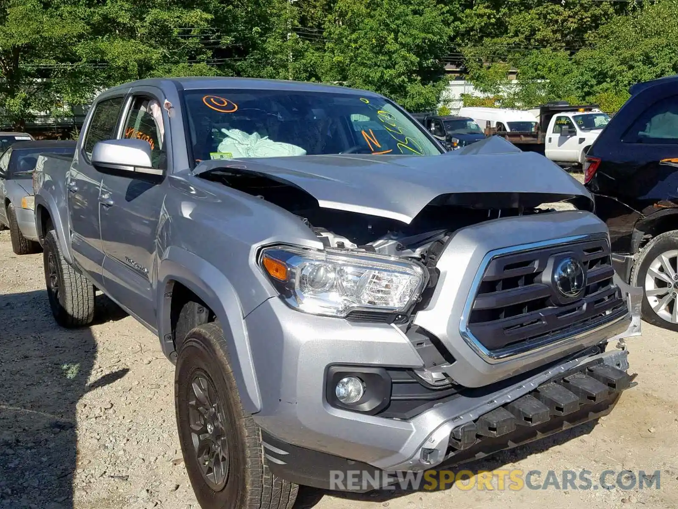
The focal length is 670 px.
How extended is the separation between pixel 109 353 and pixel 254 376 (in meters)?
3.11

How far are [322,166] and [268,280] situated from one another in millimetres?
819

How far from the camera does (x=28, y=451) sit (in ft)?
11.8

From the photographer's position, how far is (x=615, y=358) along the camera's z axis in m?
2.99

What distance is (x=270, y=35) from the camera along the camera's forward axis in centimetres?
3250

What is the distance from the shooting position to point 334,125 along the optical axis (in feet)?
13.4

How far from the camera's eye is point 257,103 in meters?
3.94

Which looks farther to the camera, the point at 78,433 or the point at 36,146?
the point at 36,146

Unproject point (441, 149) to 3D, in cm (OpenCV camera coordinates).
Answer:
(67, -69, 440)

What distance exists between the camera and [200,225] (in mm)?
2898

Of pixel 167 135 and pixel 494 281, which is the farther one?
pixel 167 135

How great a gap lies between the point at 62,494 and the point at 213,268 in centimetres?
147

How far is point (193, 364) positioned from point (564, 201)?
182 cm

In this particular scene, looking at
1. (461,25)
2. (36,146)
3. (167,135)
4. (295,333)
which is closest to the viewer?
(295,333)

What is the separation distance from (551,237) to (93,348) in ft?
12.9

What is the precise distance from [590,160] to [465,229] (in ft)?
12.0

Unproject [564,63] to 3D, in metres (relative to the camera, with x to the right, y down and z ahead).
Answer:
(13.16, -11.13, 39.28)

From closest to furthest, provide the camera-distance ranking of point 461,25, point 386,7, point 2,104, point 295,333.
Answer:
point 295,333
point 2,104
point 386,7
point 461,25

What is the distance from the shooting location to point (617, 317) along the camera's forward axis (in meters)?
2.97

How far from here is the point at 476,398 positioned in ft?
8.24

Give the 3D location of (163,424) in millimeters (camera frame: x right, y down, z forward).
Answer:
(-1032, 999, 3957)

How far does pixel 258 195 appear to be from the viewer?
3.14 metres

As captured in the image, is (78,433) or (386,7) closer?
(78,433)
